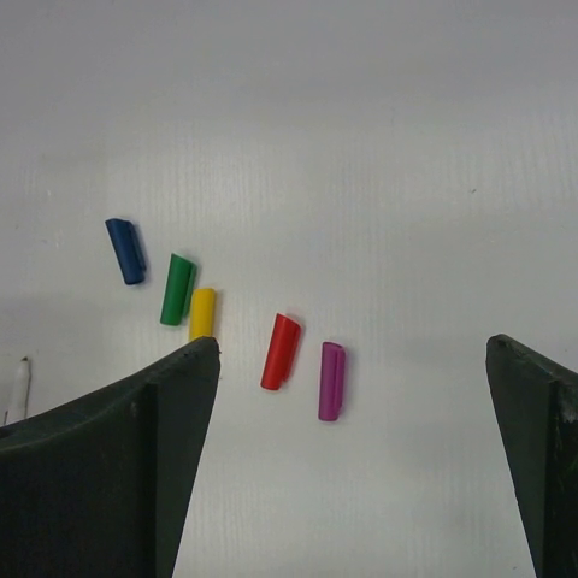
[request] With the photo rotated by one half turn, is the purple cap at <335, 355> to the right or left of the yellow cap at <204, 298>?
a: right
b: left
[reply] b
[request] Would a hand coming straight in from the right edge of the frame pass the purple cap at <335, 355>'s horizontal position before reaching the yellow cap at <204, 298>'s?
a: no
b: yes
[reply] b
